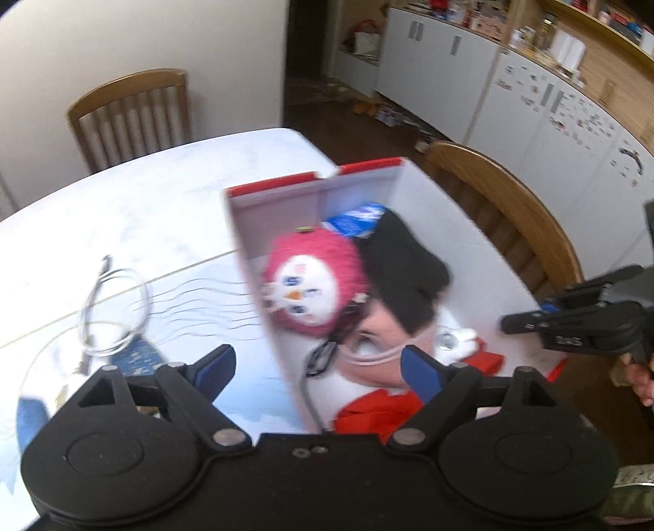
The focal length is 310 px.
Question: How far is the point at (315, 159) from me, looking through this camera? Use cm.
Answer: 46.3

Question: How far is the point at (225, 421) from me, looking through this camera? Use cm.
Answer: 6.4

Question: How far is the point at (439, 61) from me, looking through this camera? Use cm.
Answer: 148.6

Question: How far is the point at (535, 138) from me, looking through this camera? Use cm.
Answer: 119.4

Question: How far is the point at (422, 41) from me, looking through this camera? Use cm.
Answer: 150.2

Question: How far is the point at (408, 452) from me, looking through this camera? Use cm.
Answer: 5.4

